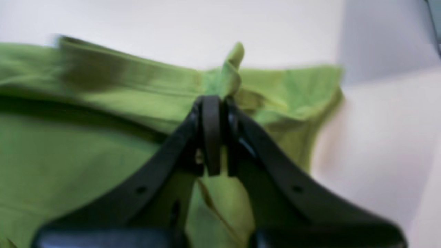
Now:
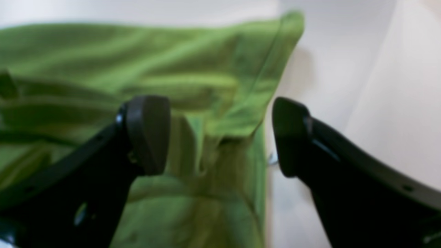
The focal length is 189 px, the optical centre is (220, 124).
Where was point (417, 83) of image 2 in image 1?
out of view
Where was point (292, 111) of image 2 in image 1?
on the gripper
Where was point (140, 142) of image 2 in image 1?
moved
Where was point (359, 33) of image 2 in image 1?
[413, 132]
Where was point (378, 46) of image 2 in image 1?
[437, 146]
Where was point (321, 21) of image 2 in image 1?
[369, 119]
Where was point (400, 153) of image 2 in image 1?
out of view
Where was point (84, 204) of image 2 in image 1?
on the gripper
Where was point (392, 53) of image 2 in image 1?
out of view
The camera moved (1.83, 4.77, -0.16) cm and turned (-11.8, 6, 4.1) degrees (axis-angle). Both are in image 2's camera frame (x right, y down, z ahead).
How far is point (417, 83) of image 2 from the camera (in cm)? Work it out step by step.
Same point in image 1: out of view, so can't triangulate
Depth by eye ≈ 19.2 cm
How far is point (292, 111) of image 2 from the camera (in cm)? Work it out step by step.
Same point in image 1: it moves with the camera, so can't triangulate
Depth by eye ≈ 8.3 cm
